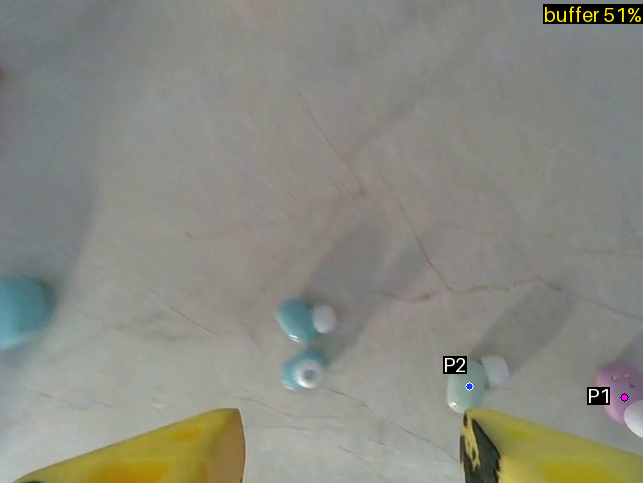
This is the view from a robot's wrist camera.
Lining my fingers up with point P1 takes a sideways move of 9.7 cm right.
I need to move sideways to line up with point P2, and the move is 5.0 cm right.
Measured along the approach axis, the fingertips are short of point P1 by 5.3 cm.
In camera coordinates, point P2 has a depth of 18.5 cm.
